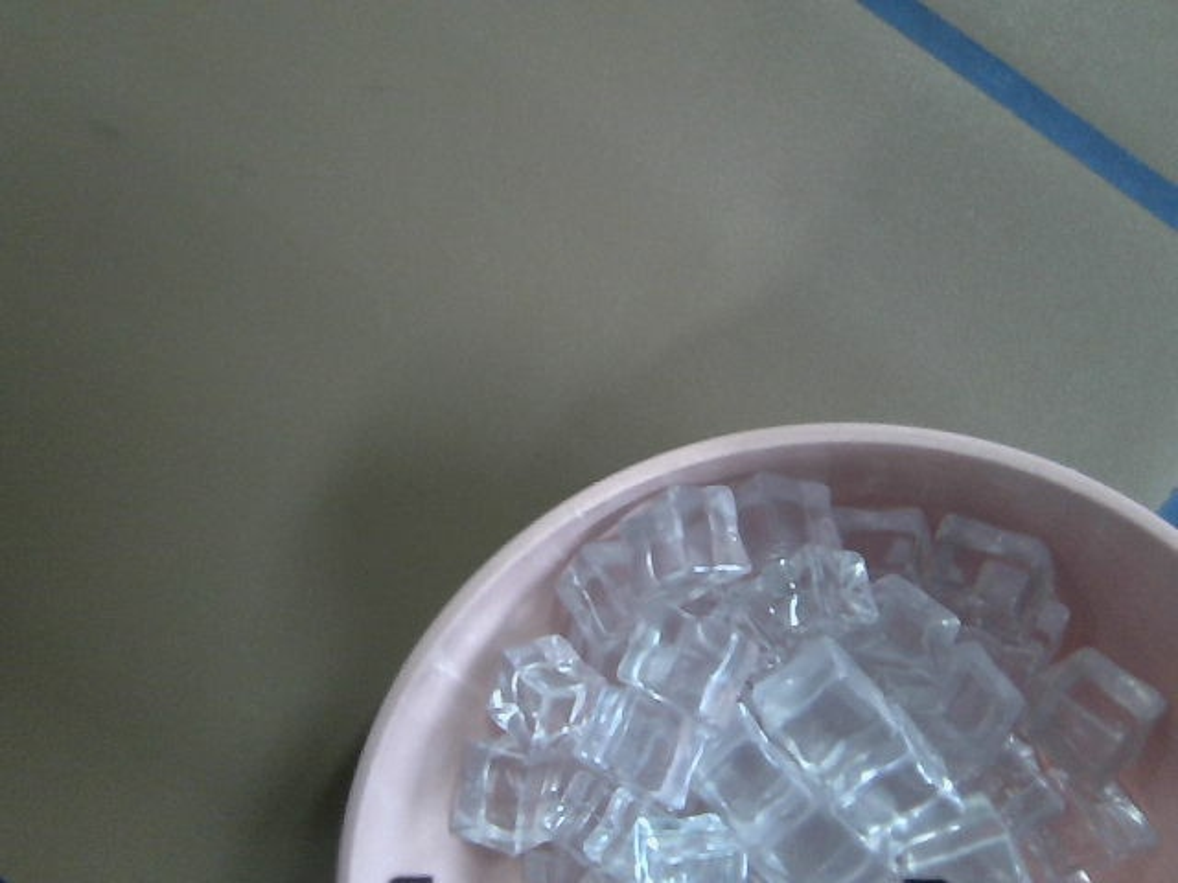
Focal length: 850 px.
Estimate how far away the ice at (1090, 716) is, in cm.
20.4
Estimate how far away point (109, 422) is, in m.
0.28
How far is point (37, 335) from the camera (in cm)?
27.8
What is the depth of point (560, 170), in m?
0.26
